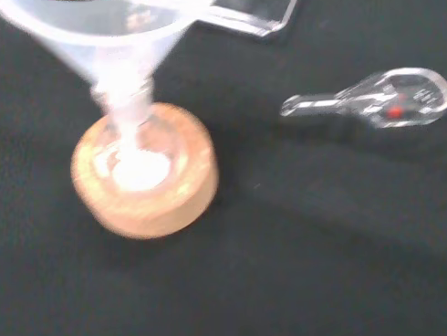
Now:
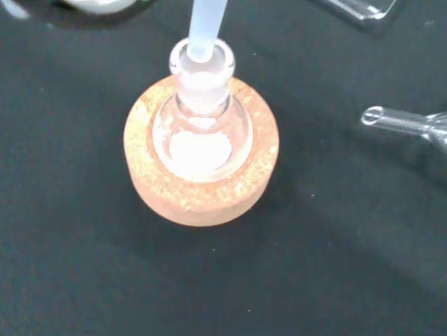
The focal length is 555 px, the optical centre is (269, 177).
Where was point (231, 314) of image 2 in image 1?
[206, 303]
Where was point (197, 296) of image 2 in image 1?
[172, 295]
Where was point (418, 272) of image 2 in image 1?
[365, 225]
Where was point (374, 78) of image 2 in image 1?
[288, 78]
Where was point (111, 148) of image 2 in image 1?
[71, 193]
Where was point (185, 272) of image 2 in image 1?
[157, 278]
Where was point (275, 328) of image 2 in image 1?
[248, 304]
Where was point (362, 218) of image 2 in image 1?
[305, 193]
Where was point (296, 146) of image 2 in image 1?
[233, 149]
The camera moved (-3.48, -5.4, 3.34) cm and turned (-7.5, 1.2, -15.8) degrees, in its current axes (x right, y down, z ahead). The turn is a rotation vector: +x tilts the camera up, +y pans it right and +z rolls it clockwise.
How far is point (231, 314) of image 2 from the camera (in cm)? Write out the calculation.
Same point in image 1: (206, 303)
Lens distortion: small
With the camera's turn undone = (206, 303) rotated by (7.5, -1.2, 15.8) degrees = (174, 207)
Parallax in y = 207 - 314 = -107 px
Pixels from centre = 207 - 177 = 30 px
Depth = (focal length * move down - pixels from centre * move ahead) / parallax = (555 * (-5.4) - 30 * 3.34) / (-107) = (-2997 - 100.2) / (-107) = -3097.2 / (-107) = 28.9 cm
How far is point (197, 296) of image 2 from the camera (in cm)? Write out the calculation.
Same point in image 1: (172, 295)
Lens distortion: small
With the camera's turn undone = (172, 295) rotated by (7.5, -1.2, 15.8) degrees = (143, 190)
Parallax in y = 190 - 296 = -106 px
Pixels from centre = 190 - 177 = 13 px
Depth = (focal length * move down - pixels from centre * move ahead) / parallax = (555 * (-5.4) - 13 * 3.34) / (-106) = (-2997 - 43.42) / (-106) = -3040.42 / (-106) = 28.7 cm
